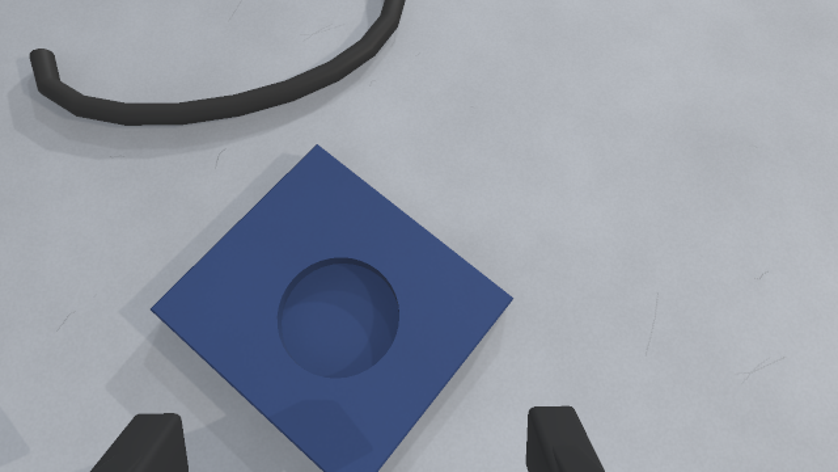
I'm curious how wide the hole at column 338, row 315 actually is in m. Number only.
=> 0.03
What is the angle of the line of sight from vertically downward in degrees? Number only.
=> 19
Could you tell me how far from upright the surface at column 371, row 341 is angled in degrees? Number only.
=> 90
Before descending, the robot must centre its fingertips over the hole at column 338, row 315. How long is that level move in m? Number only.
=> 0.03
